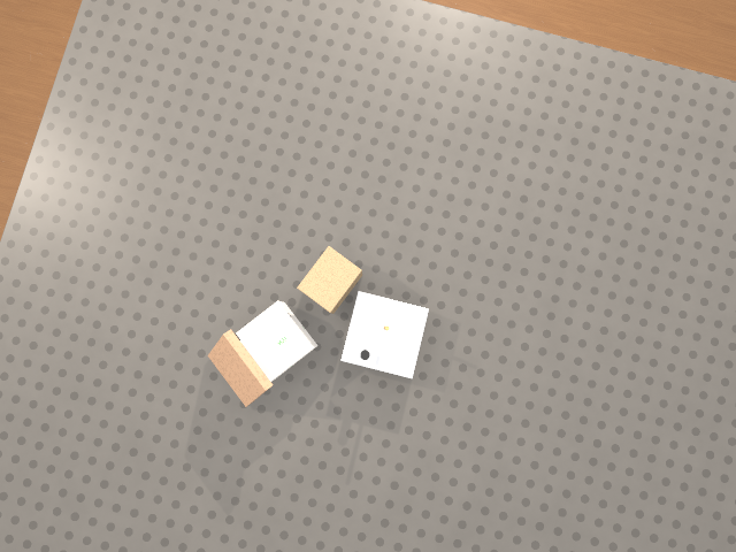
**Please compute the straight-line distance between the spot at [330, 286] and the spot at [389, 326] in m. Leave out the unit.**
0.102

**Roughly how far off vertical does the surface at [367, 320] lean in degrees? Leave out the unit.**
90

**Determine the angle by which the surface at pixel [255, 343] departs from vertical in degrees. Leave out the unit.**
90

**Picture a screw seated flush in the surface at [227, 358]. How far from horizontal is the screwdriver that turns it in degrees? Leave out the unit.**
37

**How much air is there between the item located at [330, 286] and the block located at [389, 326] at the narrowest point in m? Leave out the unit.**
0.011

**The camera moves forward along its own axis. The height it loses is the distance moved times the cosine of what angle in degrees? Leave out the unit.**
5

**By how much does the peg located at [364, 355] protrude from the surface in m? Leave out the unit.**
0.019

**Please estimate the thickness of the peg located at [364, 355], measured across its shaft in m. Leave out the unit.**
0.013

